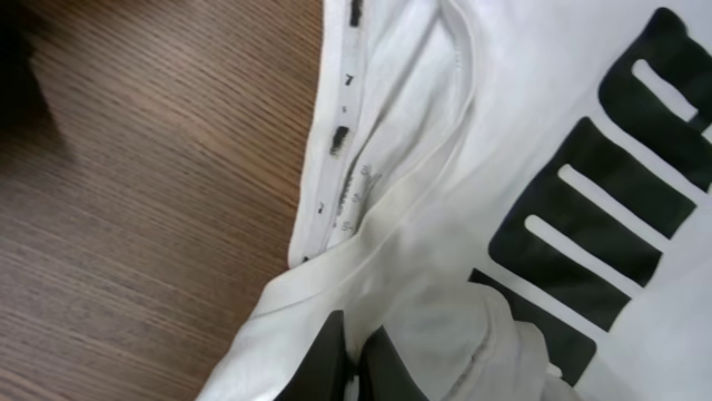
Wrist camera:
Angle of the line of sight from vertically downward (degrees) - 9°
